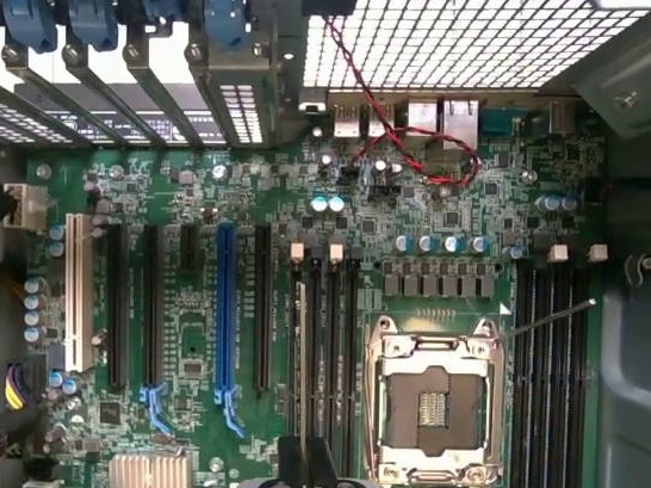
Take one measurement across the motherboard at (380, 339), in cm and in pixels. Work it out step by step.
Physical size ≈ 32.2 cm
Opposite edges: (29, 345), (599, 336)
Size in the image = √((599 - 29)² + (345 - 336)²) = 570 px
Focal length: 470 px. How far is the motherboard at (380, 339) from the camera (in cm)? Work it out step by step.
Depth = focal length · physical size / size in the image = 470 · 32.2 / 570 = 26.6 cm
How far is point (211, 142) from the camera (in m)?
0.255
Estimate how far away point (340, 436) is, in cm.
26.3
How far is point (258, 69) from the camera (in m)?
0.153
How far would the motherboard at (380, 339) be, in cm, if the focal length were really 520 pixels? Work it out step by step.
Depth = focal length · physical size / size in the image = 520 · 32.2 / 570 = 29.4 cm
